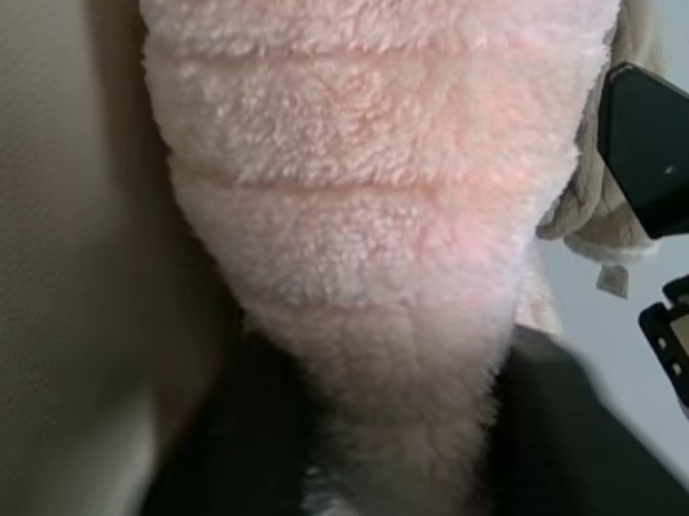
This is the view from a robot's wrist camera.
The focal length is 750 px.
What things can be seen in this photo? A fluffy pink cloth, beige fabric at the right, a beige surface at the left, and some black gripper parts.
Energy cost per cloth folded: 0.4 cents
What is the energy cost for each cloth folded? 0.4 cents
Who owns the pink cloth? The photo can't tell me that.
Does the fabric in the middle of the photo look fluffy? Yes, it does.
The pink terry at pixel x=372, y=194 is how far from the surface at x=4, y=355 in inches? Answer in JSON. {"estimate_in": 1.5}
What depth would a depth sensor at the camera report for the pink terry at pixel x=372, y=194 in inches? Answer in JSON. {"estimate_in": 2.6}
